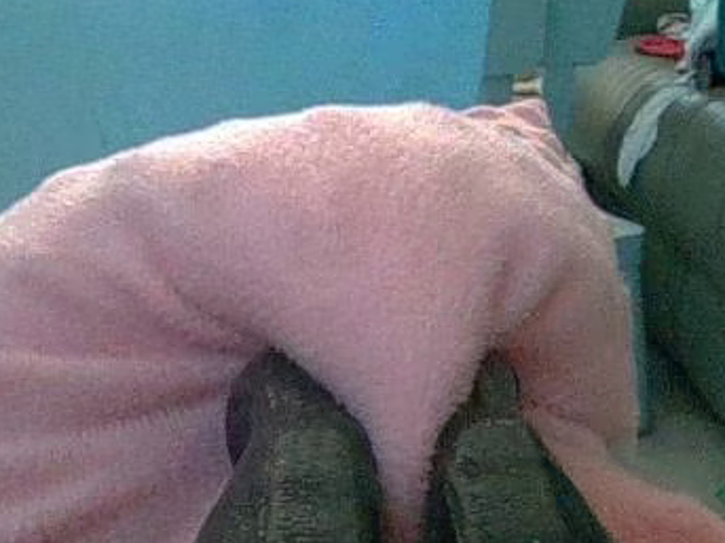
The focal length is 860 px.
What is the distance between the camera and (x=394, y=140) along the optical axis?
9.9 cm

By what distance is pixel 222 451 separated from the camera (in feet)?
0.334

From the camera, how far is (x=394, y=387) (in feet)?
0.257

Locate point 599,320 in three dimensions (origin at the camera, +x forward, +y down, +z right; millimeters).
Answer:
(103, 6, 28)

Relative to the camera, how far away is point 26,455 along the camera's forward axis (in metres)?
0.102

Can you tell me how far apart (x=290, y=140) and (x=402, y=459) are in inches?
1.73

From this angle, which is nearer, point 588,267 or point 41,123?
point 588,267

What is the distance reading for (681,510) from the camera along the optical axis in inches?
4.08

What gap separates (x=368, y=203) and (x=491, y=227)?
1.3 centimetres

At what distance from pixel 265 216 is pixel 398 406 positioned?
1.12 inches

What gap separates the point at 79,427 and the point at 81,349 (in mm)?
11

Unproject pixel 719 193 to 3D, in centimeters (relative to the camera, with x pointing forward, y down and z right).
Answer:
(98.9, -8.5, 39.4)

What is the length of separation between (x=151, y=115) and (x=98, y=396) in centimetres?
36.3

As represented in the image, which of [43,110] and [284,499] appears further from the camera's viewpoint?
[43,110]

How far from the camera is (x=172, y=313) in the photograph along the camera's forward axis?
10.4cm

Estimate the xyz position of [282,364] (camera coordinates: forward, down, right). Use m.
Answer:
(0.089, 0.010, -0.008)

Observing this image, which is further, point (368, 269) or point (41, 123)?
point (41, 123)

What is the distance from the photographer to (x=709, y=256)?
1.001m

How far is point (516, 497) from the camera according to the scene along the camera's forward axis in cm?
6.8

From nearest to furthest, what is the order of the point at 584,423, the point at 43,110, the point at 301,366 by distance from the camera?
1. the point at 301,366
2. the point at 584,423
3. the point at 43,110

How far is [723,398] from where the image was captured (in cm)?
100.3

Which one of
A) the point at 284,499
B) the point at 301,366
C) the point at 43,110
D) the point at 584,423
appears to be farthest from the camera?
the point at 43,110

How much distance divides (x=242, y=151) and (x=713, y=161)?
1018 mm
